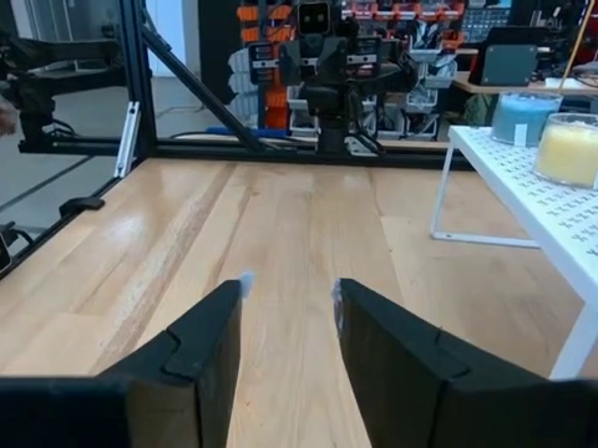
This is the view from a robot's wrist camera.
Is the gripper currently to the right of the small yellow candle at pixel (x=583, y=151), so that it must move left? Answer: No
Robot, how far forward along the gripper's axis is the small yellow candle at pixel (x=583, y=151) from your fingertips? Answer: 178mm
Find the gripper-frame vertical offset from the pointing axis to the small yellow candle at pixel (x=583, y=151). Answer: Up 9mm
